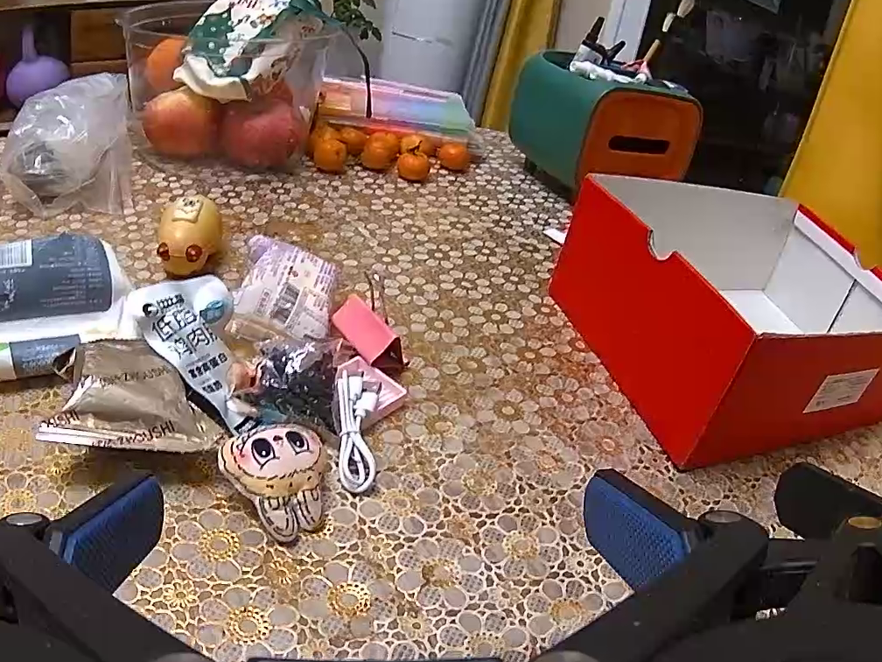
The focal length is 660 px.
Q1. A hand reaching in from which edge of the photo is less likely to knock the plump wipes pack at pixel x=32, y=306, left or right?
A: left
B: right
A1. B

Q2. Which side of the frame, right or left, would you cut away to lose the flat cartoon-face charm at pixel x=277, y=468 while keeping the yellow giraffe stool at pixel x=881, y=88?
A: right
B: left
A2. B

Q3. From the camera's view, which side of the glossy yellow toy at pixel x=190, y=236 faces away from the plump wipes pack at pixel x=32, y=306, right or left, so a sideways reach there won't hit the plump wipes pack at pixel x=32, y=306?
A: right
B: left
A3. A

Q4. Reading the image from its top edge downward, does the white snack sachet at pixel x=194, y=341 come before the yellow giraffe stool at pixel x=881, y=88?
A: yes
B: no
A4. B

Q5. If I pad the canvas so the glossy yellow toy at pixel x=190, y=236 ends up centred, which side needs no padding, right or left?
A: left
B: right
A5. B

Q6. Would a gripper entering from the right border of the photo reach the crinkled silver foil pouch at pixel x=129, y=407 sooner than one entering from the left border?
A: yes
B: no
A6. B

